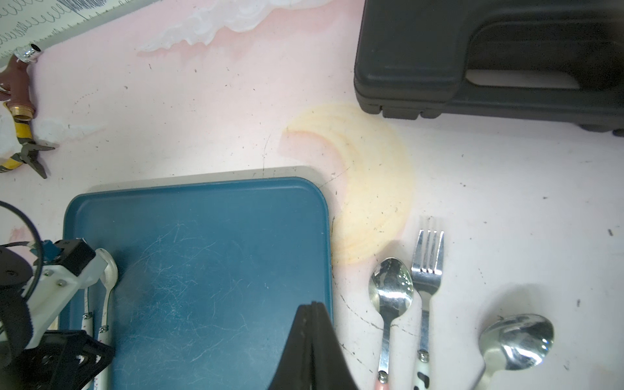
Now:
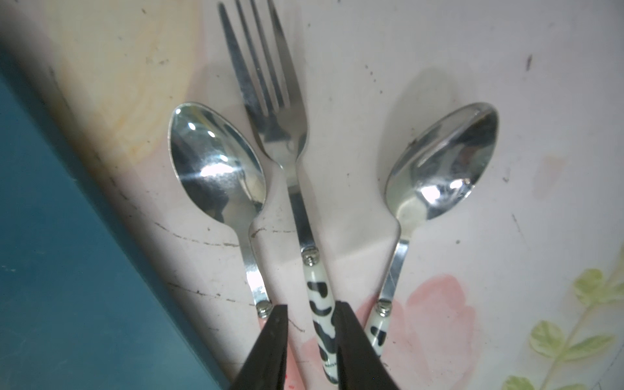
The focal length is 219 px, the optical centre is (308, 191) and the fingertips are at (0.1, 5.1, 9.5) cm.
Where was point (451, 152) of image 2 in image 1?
[522, 334]
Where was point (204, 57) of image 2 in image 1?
[400, 236]
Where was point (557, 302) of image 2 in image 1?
out of view
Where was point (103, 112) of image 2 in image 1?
[345, 239]
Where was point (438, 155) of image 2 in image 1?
[515, 332]
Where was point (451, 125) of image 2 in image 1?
[524, 320]
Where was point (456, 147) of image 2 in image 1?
[524, 333]
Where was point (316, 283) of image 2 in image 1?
[424, 375]
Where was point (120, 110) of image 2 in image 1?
[353, 241]
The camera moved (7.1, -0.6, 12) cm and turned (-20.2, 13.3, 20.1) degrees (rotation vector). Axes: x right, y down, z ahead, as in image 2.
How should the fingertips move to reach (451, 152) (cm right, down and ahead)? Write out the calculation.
Same point in image 1: (522, 334)
Lens distortion: small, but non-square pixels can throw off triangulation
Depth ≈ 7.9 cm
Right of the camera = (x − centre x) × depth ÷ focal length = (451 − 308) × 7.9 ÷ 219 = 5.2 cm
Down from the camera = (y − centre y) × depth ÷ focal length = (152 − 191) × 7.9 ÷ 219 = -1.4 cm
From the fingertips = (right, down, depth) − fingertips = (5.2, -1.4, 7.9) − (0.1, 5.1, 9.5) = (5.1, -6.5, -1.6) cm
Is that point where the fingertips would close? no
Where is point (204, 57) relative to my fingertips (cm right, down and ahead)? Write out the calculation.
Same point in image 1: (400, 236)
Lens distortion: small
With the camera's turn undone = (400, 236) rotated by (20.2, -13.3, -20.1) degrees = (342, 135)
Disparity in x = 342 − 204 = 138 px
Pixels from centre = 342 − 308 = 34 px
Depth = (focal length × move right − pixels from centre × move ahead) ÷ disparity = (219 × 7.1 − 34 × 12) ÷ 138 = (1554.9 − 408) ÷ 138 = 1146.9 ÷ 138 = 8.3 cm
Right of the camera ≈ -4.0 cm
Down from the camera ≈ -4.7 cm
From the fingertips = (right, down, depth) − fingertips = (-4.0, -4.7, 8.3) − (0.1, 5.1, 9.5) = (-4.1, -9.8, -1.2) cm
Is that point where the fingertips would close? no
